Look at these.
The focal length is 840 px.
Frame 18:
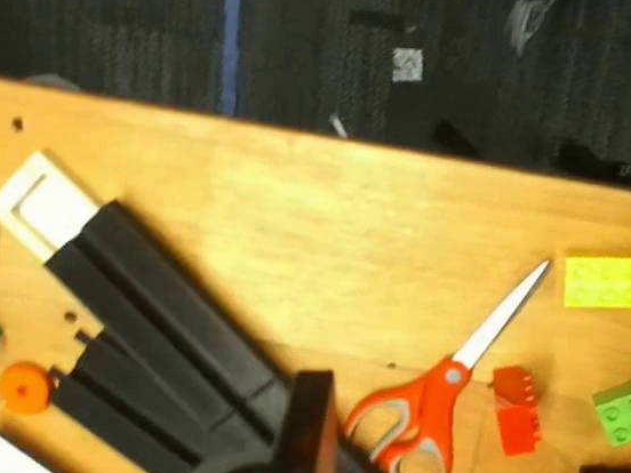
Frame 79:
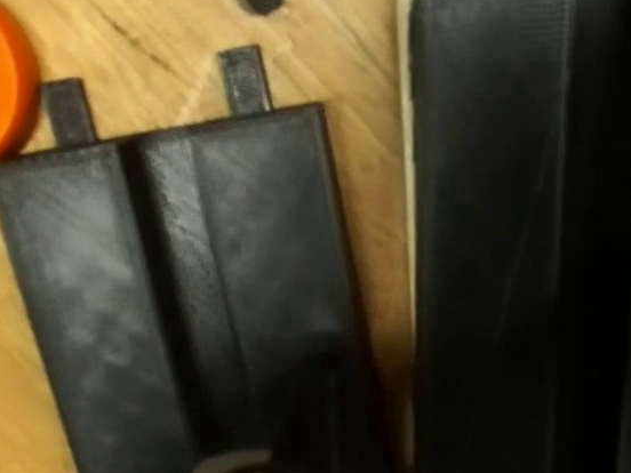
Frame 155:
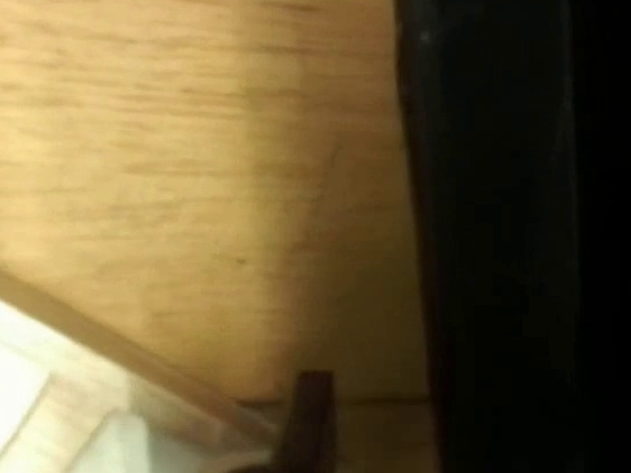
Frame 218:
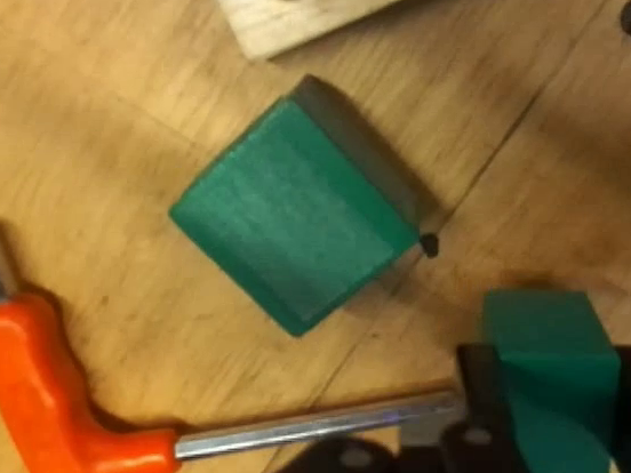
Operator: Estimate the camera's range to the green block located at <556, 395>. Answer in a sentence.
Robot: The green block located at <556, 395> appears at a camera distance of 6.3in.
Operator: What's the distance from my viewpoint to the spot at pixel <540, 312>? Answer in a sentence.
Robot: Relative to the camera, the spot at pixel <540, 312> sits at a depth of 7.1in.
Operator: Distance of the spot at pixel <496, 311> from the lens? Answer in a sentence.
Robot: The distance from the camera to the spot at pixel <496, 311> comes out to 7.1in.
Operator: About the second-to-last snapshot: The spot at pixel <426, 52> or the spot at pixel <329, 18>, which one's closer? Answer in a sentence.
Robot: Of the spot at pixel <329, 18> and the spot at pixel <426, 52>, the shallower in depth is the spot at pixel <426, 52>.
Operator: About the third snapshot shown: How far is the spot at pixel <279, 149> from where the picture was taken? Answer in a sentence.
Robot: Seen from the camera, the spot at pixel <279, 149> lies at a depth of 6.3in.
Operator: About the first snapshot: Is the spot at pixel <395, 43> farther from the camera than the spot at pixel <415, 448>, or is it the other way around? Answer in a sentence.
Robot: Between the spot at pixel <395, 43> and the spot at pixel <415, 448>, the greater distance from the camera belongs to the spot at pixel <395, 43>.
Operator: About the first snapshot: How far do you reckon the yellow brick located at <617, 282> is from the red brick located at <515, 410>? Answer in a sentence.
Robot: The direct distance between the yellow brick located at <617, 282> and the red brick located at <515, 410> works out to 4.0in.
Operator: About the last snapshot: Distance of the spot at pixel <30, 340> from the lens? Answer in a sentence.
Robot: The depth of the spot at pixel <30, 340> is 8.2in.
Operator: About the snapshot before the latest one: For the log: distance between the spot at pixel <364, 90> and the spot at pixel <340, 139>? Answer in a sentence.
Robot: From the spot at pixel <364, 90> to the spot at pixel <340, 139> it is 0.4in.
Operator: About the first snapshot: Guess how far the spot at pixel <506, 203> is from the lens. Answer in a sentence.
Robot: In camera coordinates, the spot at pixel <506, 203> has a depth of 20.4in.
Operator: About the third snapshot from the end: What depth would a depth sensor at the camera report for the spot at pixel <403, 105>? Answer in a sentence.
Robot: The spot at pixel <403, 105> lies at roughly 6.4in from the camera.
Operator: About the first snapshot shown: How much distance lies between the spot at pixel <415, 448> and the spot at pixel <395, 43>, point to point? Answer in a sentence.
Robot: The distance from the spot at pixel <415, 448> to the spot at pixel <395, 43> is 37.0in.
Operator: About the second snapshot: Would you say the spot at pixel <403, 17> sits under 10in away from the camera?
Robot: Yes.
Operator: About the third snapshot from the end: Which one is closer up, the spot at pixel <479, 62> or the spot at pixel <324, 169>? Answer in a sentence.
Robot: Depth-wise, of the spot at pixel <479, 62> and the spot at pixel <324, 169>, the nearer is the spot at pixel <479, 62>.
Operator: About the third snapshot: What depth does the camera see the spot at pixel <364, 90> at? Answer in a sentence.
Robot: The estimated depth of the spot at pixel <364, 90> from the camera is 6.2in.
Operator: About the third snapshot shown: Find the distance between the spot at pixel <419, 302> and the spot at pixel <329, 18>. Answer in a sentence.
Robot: The estimated distance from the spot at pixel <329, 18> to the spot at pixel <419, 302> is 2.3in.
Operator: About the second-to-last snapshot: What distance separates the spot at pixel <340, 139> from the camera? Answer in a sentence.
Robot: The range from the camera to the spot at pixel <340, 139> is 6.3in.
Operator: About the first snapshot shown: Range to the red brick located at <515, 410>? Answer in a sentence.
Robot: The z-distance from the camera to the red brick located at <515, 410> is 20.1in.
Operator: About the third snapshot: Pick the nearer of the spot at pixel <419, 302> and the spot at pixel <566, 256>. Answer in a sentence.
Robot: Comparing how far the spot at pixel <419, 302> and the spot at pixel <566, 256> are from the camera, the nearer is the spot at pixel <566, 256>.
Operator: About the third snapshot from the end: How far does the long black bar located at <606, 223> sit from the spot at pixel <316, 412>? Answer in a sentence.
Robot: The distance separating the spot at pixel <316, 412> and the long black bar located at <606, 223> is roughly 2.4in.
